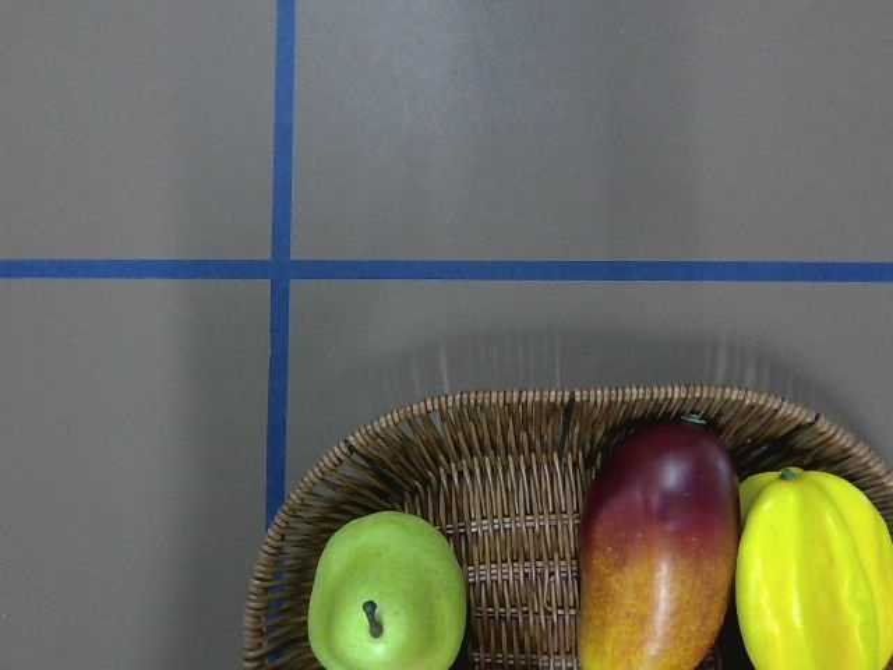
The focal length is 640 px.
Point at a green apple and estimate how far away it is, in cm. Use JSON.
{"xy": [385, 610], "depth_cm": 23.4}
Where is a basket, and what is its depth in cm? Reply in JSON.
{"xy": [494, 466], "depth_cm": 31.8}
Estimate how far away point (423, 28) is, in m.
0.33
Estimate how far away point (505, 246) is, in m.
0.33
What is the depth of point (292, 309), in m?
0.33
